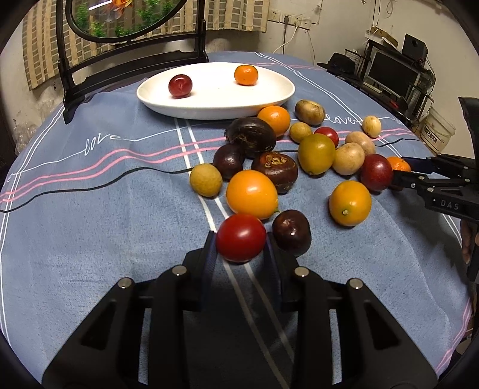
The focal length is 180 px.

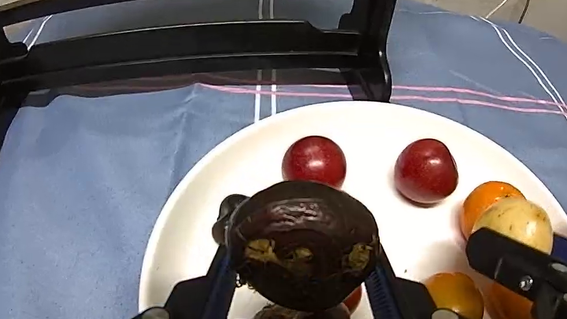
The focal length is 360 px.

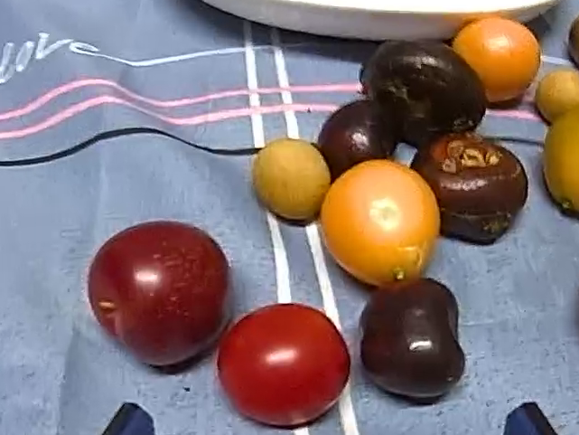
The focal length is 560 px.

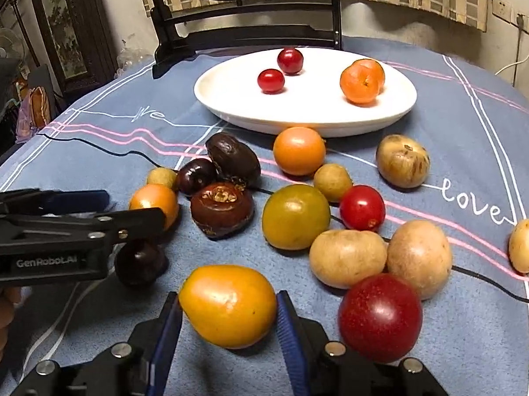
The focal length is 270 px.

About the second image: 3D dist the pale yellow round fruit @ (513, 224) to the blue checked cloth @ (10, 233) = 0.308 metres
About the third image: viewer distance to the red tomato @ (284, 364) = 0.129 metres
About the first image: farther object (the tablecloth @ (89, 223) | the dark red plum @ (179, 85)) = the dark red plum
